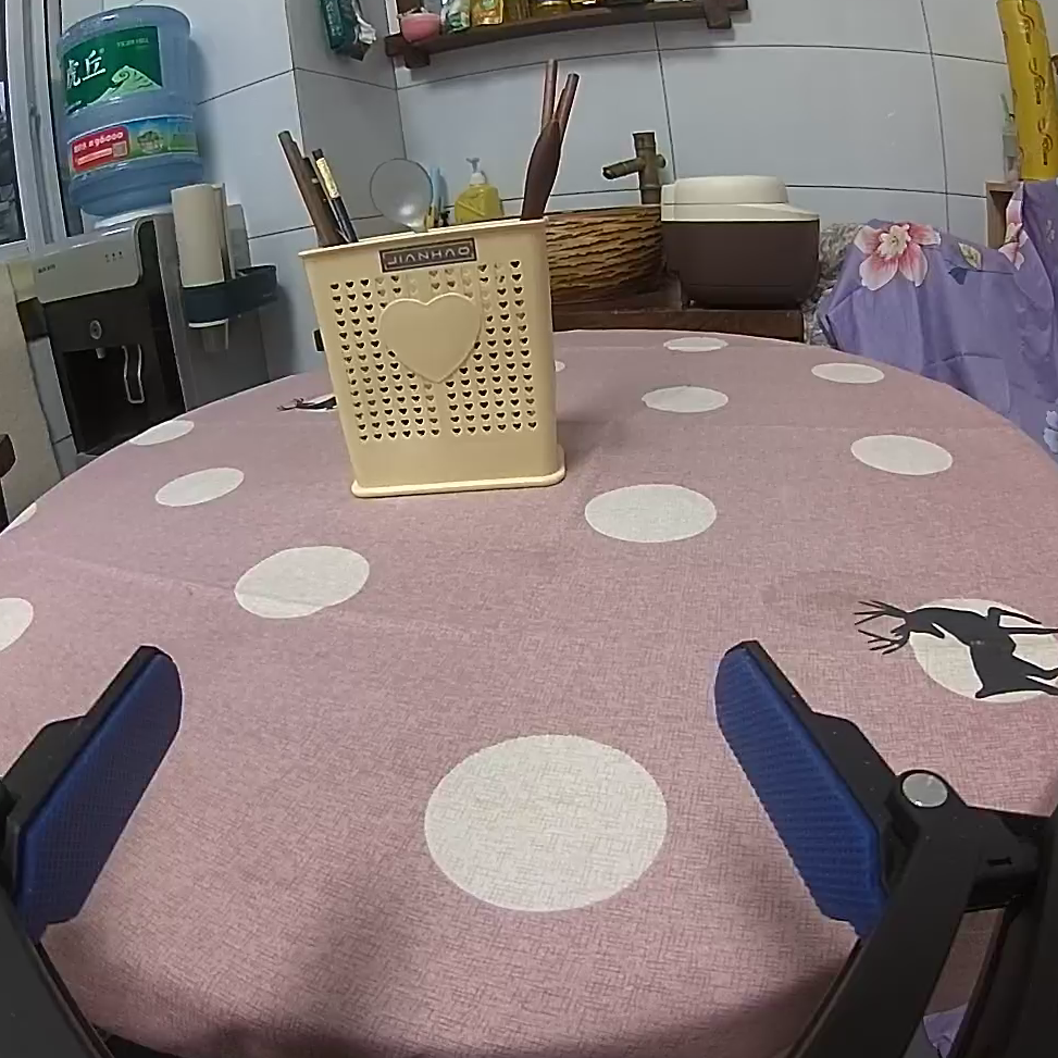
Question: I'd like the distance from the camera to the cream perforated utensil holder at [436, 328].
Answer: 14.6 in

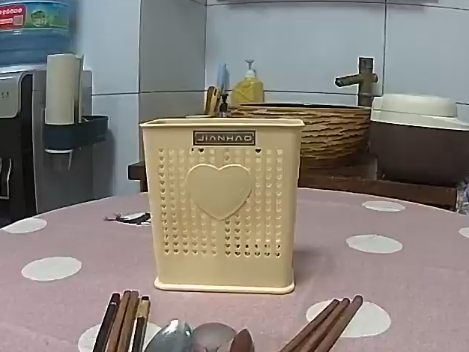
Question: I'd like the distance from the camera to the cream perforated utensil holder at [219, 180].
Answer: 15.5 in

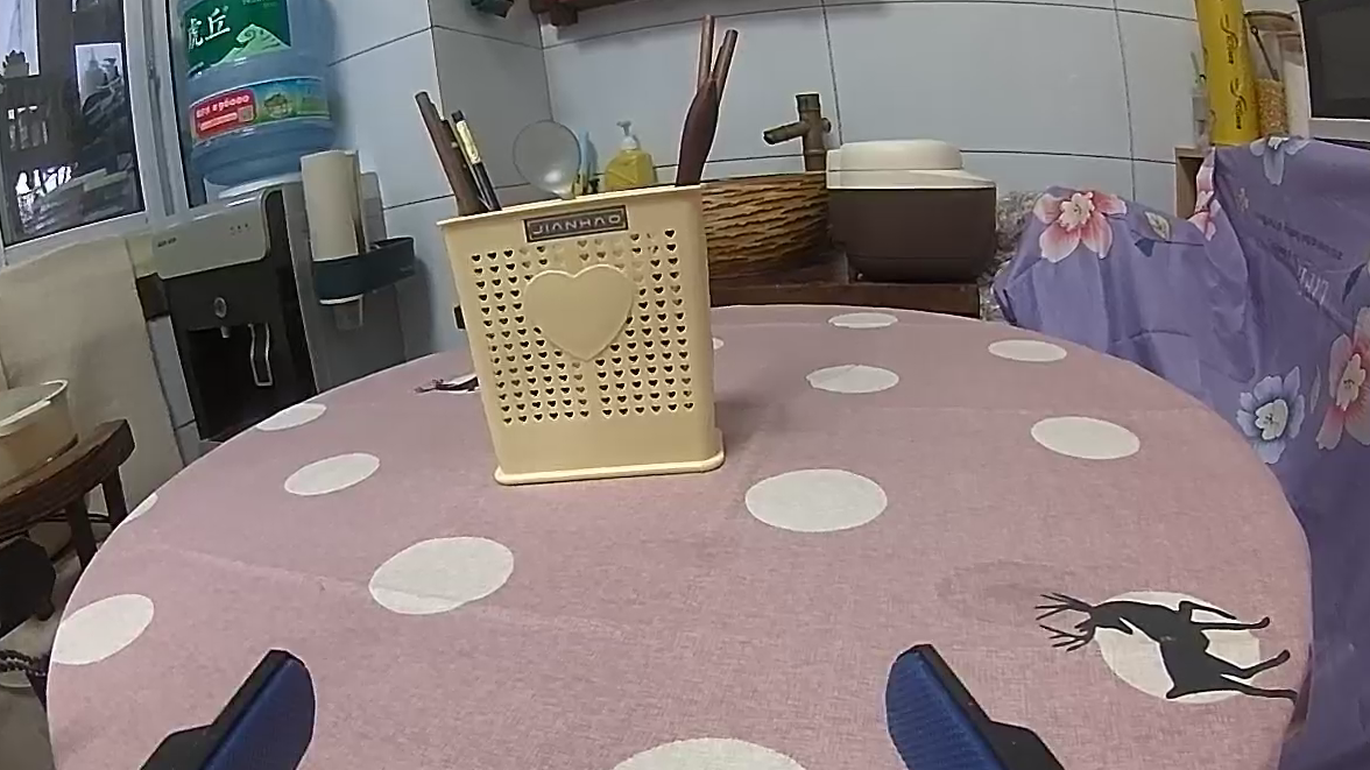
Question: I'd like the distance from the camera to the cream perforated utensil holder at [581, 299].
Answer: 14.5 in

